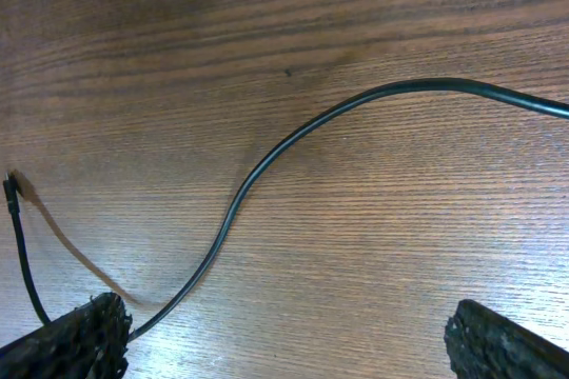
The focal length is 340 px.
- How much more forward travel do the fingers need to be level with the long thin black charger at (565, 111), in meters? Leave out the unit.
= 0.076
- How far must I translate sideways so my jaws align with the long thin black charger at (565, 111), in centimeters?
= 11.8 right
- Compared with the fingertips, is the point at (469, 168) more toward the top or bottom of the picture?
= top
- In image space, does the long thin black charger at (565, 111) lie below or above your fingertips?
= above
